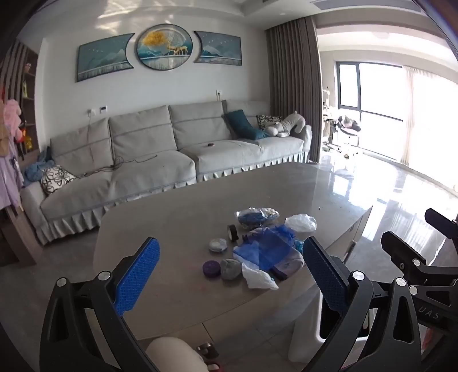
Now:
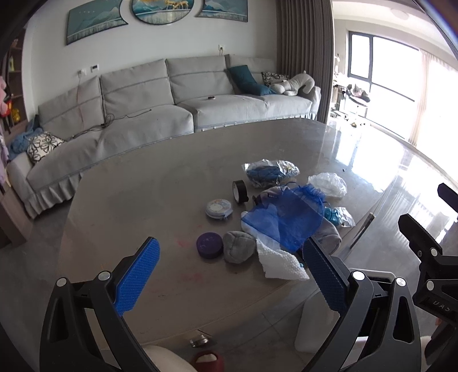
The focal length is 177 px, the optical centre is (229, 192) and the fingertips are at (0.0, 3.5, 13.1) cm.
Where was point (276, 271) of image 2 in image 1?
[255, 283]
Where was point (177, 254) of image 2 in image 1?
[188, 275]
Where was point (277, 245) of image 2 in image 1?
[256, 267]
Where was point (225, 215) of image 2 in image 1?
[222, 249]
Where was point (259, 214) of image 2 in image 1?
[246, 248]
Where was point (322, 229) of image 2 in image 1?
[290, 255]
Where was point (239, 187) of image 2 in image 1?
[231, 229]
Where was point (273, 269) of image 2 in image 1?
[253, 282]
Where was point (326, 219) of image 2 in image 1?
[294, 249]
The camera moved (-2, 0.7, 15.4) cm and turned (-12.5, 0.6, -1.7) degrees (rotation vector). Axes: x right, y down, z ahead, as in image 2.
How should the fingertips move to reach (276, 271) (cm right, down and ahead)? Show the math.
Match in image 1: (255, 283)
Lens distortion: too large to triangulate
Depth ≈ 23.2 cm
Right of the camera ≈ 6.8 cm
Down from the camera ≈ 11.6 cm
From the fingertips = (right, down, depth) − fingertips = (6.8, 11.6, 23.2) − (0.0, 3.5, 13.1) = (6.8, 8.1, 10.1) cm
Between the fingers? no
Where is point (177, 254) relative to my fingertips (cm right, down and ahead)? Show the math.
Match in image 1: (188, 275)
Lens distortion: too large to triangulate
Depth ≈ 28.5 cm
Right of the camera ≈ -9.1 cm
Down from the camera ≈ 10.8 cm
From the fingertips = (right, down, depth) − fingertips = (-9.1, 10.8, 28.5) − (0.0, 3.5, 13.1) = (-9.1, 7.3, 15.4) cm
Between the fingers? no
